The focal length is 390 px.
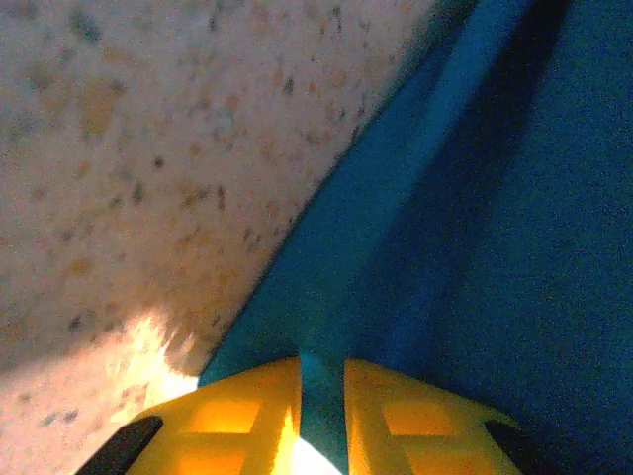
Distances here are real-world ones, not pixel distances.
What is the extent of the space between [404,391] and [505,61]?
6.5 cm

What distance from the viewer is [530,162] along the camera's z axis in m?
0.069

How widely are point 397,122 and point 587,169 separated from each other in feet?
0.107

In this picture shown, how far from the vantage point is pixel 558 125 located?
66mm

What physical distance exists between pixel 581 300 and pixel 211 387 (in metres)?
0.066

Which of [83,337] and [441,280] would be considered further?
[441,280]

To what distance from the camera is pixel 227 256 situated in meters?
0.066

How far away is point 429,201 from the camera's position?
0.251ft

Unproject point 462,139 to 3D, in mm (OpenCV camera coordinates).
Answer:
(28, -19, 74)

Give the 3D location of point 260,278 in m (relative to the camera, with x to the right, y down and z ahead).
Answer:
(-0.011, 0.008, 0.078)

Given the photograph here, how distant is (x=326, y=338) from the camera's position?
0.082 meters

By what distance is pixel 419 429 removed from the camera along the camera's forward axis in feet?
0.231

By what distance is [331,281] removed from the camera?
78mm

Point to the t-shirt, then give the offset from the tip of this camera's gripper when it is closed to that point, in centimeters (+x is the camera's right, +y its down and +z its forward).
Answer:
(475, 198), offset (3.0, -4.2, -1.8)

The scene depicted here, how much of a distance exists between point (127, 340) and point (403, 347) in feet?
0.174

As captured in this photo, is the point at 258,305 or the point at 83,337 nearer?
the point at 83,337

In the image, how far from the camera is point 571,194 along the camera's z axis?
0.209 ft
